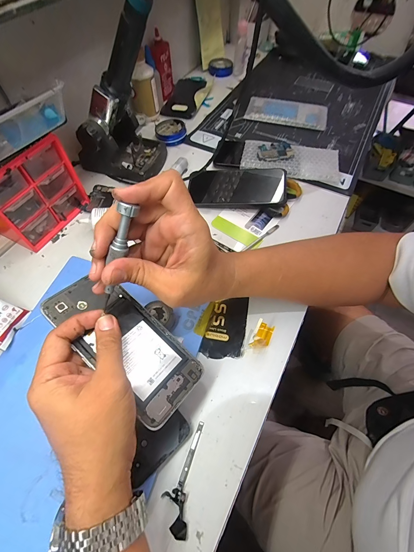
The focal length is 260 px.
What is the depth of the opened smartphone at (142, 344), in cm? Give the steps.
Edges: (65, 287), (181, 403)
Physical span across the line of sight ≈ 16.6 cm
Span in pixels = √((181 − 65)² + (403 − 287)²) = 164 px
Depth = focal length × physical span / span in pixels = 260 × 16.6 / 164 = 26.3 cm
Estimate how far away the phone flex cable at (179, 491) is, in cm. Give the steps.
Edges: (200, 421), (182, 541)
Physical span across the line of sight ≈ 11.7 cm
Span in pixels = √((200 − 182)² + (541 − 421)²) = 121 px
Depth = focal length × physical span / span in pixels = 260 × 11.7 / 121 = 25.1 cm
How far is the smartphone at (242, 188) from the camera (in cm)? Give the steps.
Edges: (187, 188), (285, 188)
Physical span across the line of sight ≈ 16.7 cm
Span in pixels = 285 − 187 = 98 px
Depth = focal length × physical span / span in pixels = 260 × 16.7 / 98 = 44.3 cm
